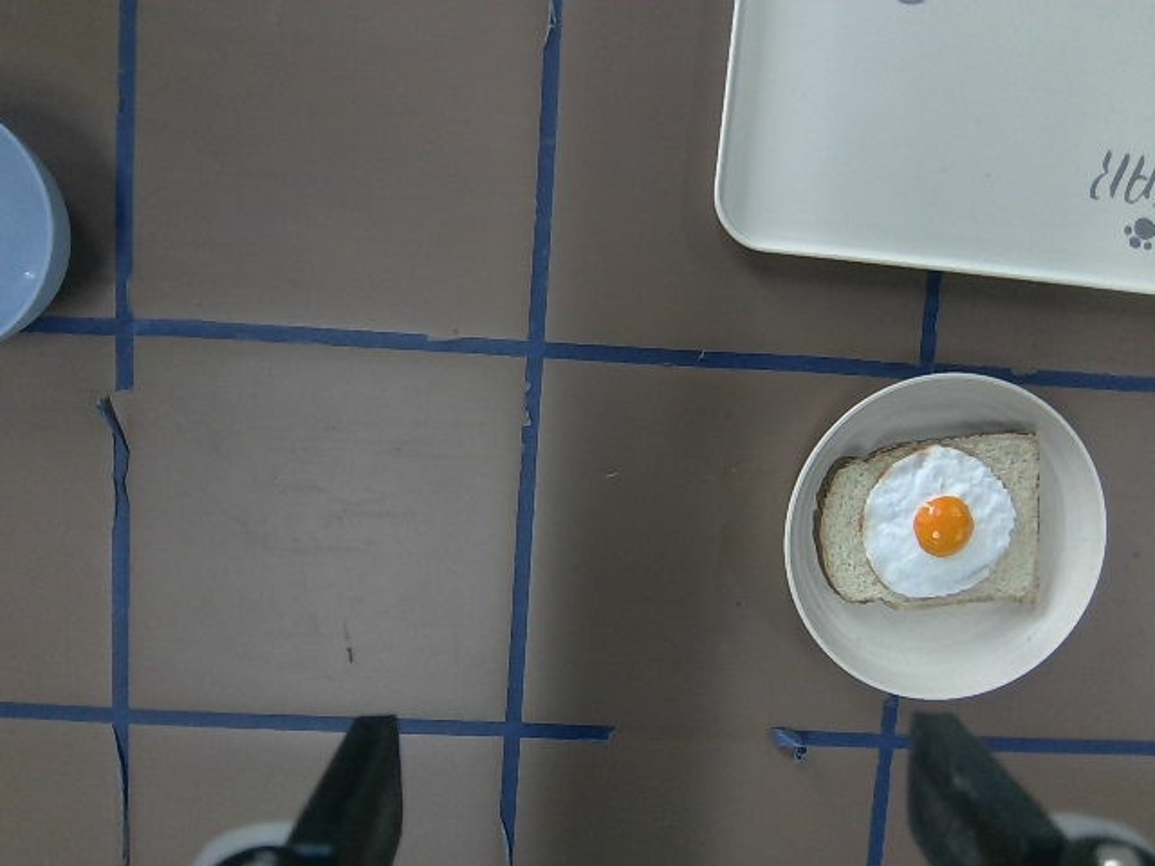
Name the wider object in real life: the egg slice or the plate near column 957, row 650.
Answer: the plate
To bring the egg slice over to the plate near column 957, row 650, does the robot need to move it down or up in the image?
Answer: down
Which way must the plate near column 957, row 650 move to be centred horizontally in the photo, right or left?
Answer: left
